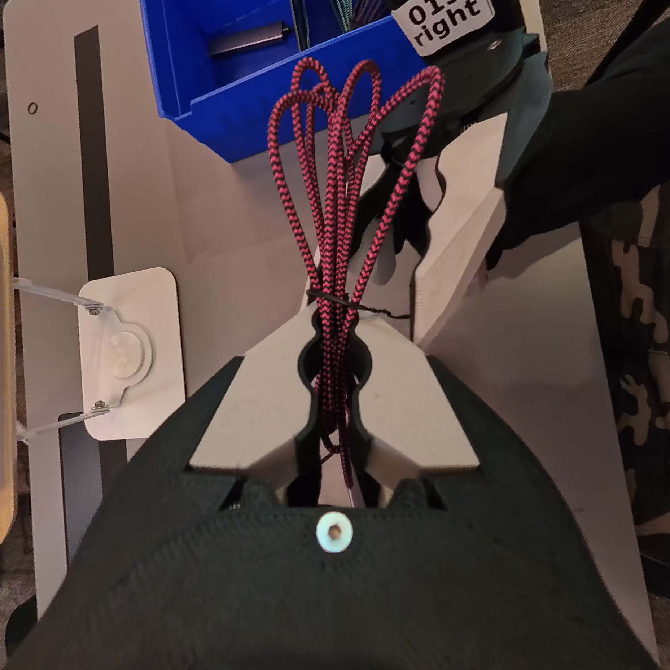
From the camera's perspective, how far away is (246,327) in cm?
36.8

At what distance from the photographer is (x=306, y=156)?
0.12 metres

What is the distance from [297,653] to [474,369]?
0.31 meters

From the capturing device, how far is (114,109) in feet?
1.39

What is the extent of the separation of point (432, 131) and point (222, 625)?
0.18m

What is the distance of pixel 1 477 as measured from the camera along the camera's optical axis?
0.23 m

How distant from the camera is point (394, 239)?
0.571 feet

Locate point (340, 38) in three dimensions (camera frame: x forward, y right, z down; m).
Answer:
(0.239, 0.004, -0.250)

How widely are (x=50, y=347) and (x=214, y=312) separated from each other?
0.934ft

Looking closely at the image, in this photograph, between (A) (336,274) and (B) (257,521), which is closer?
(B) (257,521)

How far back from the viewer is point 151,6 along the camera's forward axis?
0.965 ft

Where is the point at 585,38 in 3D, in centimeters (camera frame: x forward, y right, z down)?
(89.4, 78.8, -93.6)

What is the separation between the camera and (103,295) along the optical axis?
1.362 feet

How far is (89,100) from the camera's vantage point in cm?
43.3

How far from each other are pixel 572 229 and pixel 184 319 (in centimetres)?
45.5

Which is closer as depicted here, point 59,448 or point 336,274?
point 336,274

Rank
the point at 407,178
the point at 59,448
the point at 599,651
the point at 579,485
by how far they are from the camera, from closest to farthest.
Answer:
1. the point at 599,651
2. the point at 407,178
3. the point at 579,485
4. the point at 59,448

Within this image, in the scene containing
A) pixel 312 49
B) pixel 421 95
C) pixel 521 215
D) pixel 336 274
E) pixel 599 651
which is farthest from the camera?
pixel 312 49

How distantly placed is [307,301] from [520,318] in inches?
10.02

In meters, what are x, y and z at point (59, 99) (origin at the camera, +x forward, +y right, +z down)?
(0.447, -0.429, -0.367)

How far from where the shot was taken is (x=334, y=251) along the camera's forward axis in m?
0.12

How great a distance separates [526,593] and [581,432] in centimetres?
32.5
